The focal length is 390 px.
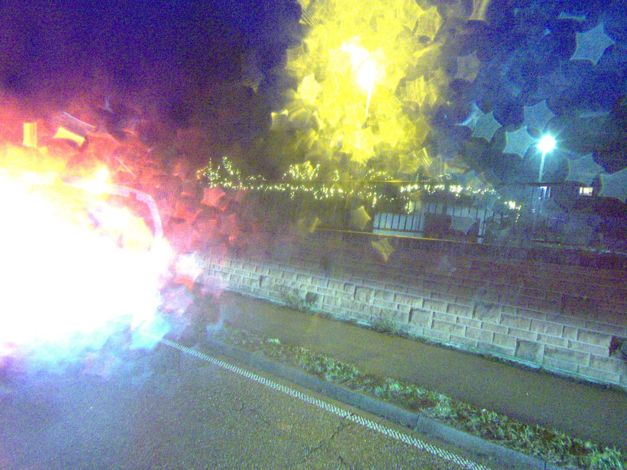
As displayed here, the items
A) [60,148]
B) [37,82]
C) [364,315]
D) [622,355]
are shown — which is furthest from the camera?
[364,315]

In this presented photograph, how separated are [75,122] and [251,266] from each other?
221 inches

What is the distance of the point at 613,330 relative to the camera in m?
5.11

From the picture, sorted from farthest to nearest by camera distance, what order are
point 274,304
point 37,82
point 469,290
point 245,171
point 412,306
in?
point 245,171 → point 274,304 → point 412,306 → point 469,290 → point 37,82

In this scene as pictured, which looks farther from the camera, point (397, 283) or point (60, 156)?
point (397, 283)

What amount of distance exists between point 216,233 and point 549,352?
7.36m

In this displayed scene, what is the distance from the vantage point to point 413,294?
6.73m

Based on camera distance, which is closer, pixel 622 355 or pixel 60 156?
pixel 60 156

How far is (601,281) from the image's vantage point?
17.3 ft

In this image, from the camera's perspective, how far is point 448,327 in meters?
6.33

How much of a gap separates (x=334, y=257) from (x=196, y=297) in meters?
4.02

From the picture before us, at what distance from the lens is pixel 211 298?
938 cm

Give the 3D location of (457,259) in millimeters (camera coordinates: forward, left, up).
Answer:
(6390, -2408, -390)

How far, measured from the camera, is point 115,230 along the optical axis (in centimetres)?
401

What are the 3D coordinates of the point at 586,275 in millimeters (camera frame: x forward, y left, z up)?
(5353, -3890, -563)

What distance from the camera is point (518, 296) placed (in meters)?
5.81

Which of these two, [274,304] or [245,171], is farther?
[245,171]

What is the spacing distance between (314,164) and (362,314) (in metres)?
14.8

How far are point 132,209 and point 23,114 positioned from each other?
1.27m

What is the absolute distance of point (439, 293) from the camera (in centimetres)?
647

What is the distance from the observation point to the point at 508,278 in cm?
592

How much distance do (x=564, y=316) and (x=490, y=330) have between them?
1.05 metres

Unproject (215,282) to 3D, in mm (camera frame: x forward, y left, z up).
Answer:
(9495, 2374, -1125)
